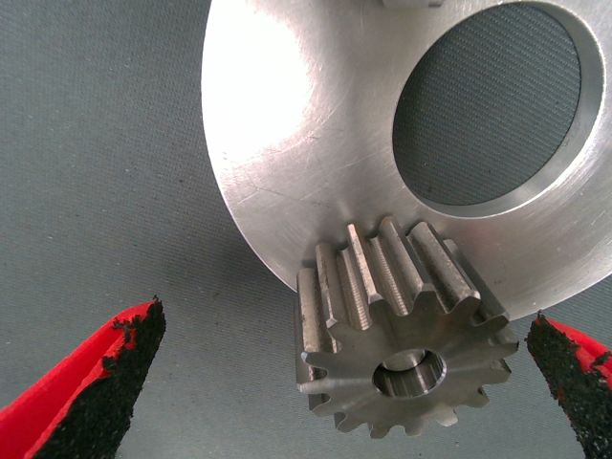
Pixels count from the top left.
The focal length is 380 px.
(1) Camera distance of the spot at [293, 350]? Measure in metres. Round it.
Solution: 0.14 meters
(2) Is it the spot at [542, 310] or the spot at [538, 206] that's farther from the camera?
Solution: the spot at [542, 310]
(3) Could you estimate how far the spot at [340, 98] is from the camera? Measure in metres. Round it.
Solution: 0.08 meters
(4) The spot at [438, 293] from the spot at [462, 155], distance? Measure in metres. Round it.
Solution: 0.04 meters
(5) Give me the range from the camera to the spot at [462, 155]. Measure in metres. Round it.
Solution: 0.10 meters
(6) Does the spot at [438, 293] lie beyond 0.2 meters of the camera?
Solution: nope
(7) is the spot at [557, 163] closer than 0.25 meters to the camera
Solution: yep
